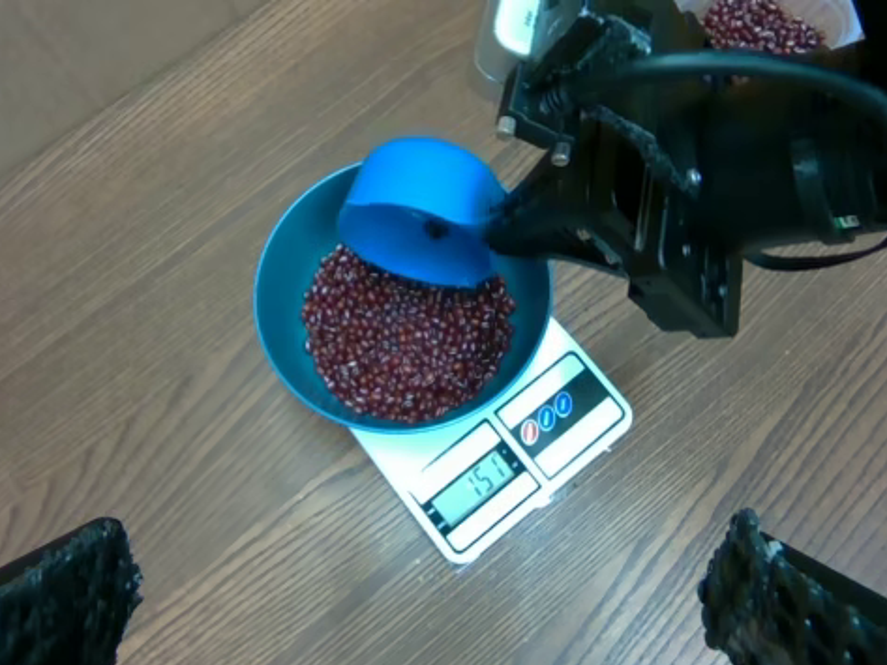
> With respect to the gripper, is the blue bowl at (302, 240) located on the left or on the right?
To bring the tool in line with the blue bowl at (302, 240), nudge it left.
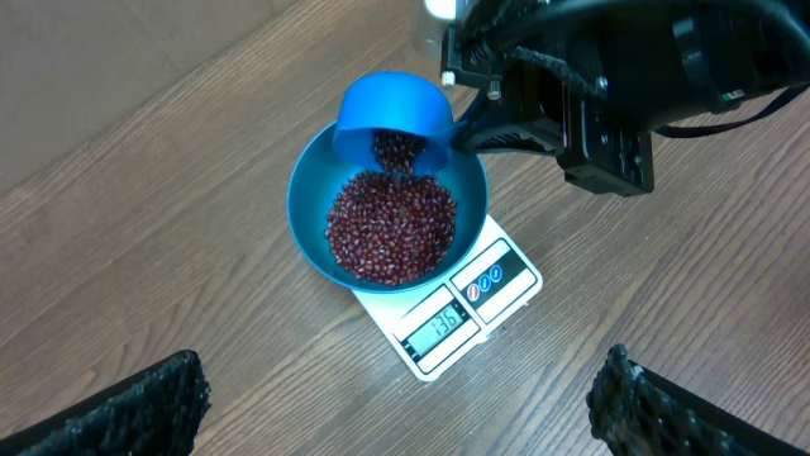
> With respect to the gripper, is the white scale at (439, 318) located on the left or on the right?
To bring the tool in line with the white scale at (439, 318), nudge it right.
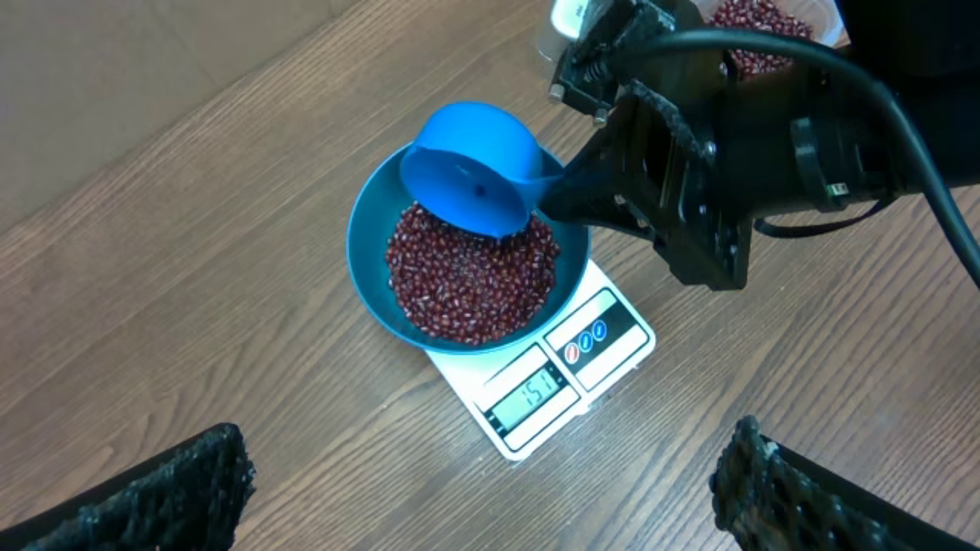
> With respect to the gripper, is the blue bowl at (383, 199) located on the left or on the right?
To bring the tool in line with the blue bowl at (383, 199), nudge it left.
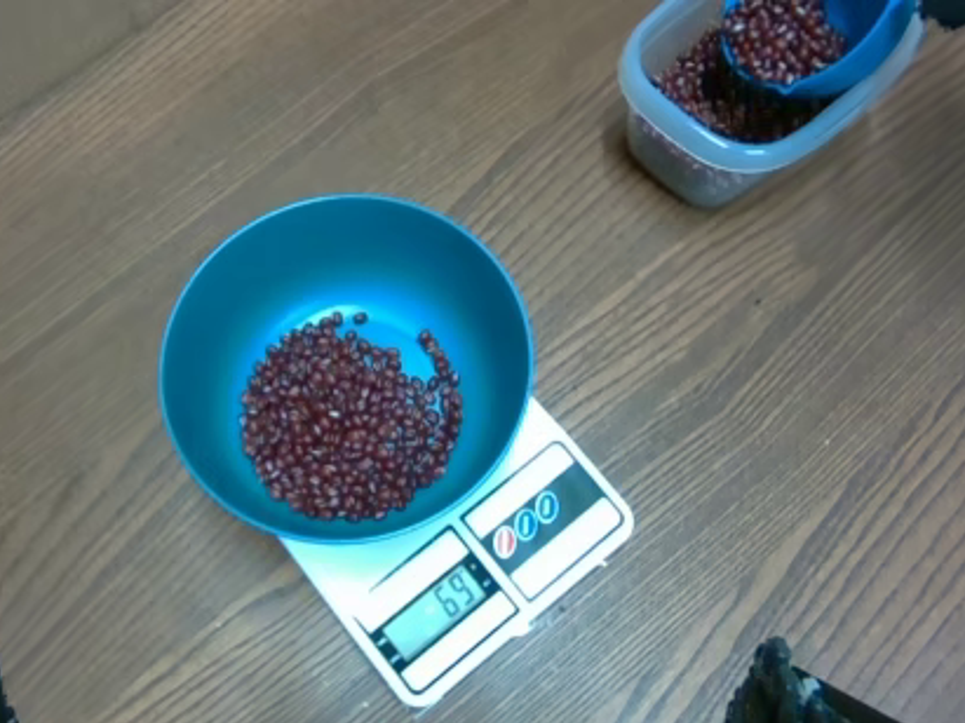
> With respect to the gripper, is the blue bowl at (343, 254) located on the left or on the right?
To bring the tool in line with the blue bowl at (343, 254), nudge it left.
